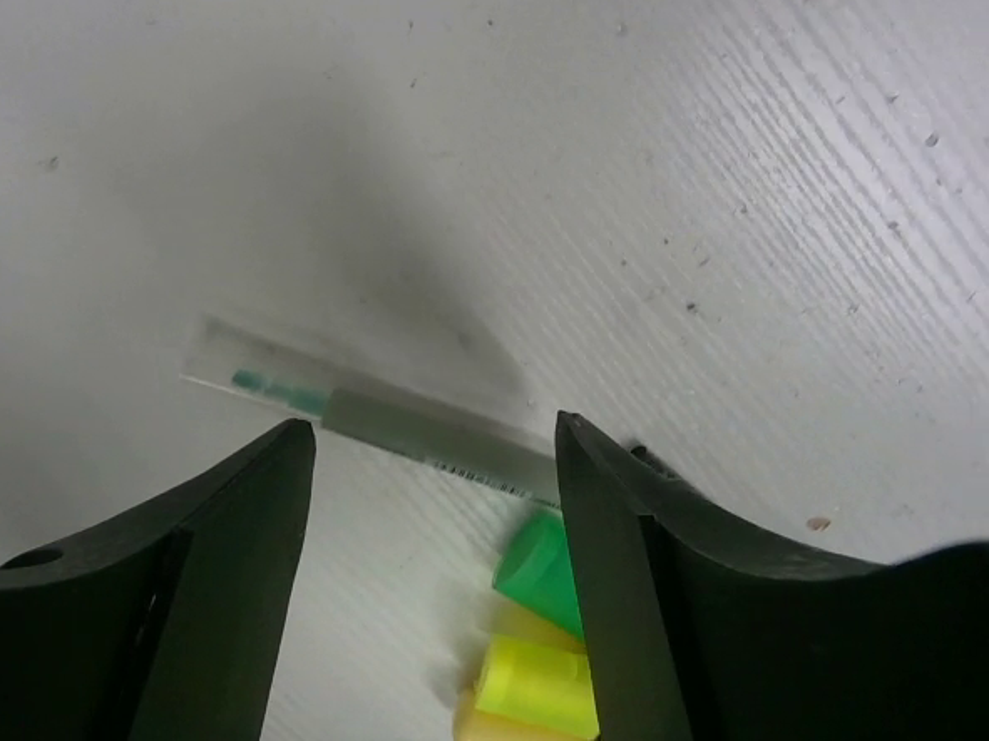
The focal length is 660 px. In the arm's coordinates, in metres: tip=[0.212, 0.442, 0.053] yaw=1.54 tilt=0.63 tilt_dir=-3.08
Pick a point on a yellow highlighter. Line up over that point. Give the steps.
Yellow highlighter: pixel (538, 681)
Where the gripper would land: (444, 393)
Error right in the image ≈ 0.024 m
Error up in the image ≈ -0.071 m
Image right, in the arm's axes = (cos(yaw), sin(yaw)) = (cos(1.54), sin(1.54)) = (0.031, 1.000)
Image up, in the arm's axes = (-sin(yaw), cos(yaw)) = (-1.000, 0.031)
Move = error right × image right + error up × image up = 0.024 × (0.031, 1.000) + (-0.071) × (-1.000, 0.031) = (0.072, 0.022) m
New position = tip + move = (0.212, 0.442) + (0.072, 0.022) = (0.284, 0.464) m
Length of the move = √(0.072² + 0.022²) = 0.075 m
Lined up before moving (within 0.02 m)? 0.075 ≥ 0.02, so no
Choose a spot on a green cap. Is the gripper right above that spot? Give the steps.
Green cap: pixel (541, 571)
Where the gripper would land: (444, 393)
Error right in the image ≈ 0.025 m
Error up in the image ≈ -0.043 m
Image right, in the arm's axes = (cos(yaw), sin(yaw)) = (cos(1.54), sin(1.54)) = (0.031, 1.000)
Image up, in the arm's axes = (-sin(yaw), cos(yaw)) = (-1.000, 0.031)
Move = error right × image right + error up × image up = 0.025 × (0.031, 1.000) + (-0.043) × (-1.000, 0.031) = (0.044, 0.024) m
New position = tip + move = (0.212, 0.442) + (0.044, 0.024) = (0.256, 0.466) m
Length of the move = √(0.044² + 0.024²) = 0.050 m
Lined up (within 0.02 m)? 0.050 ≥ 0.02, so no
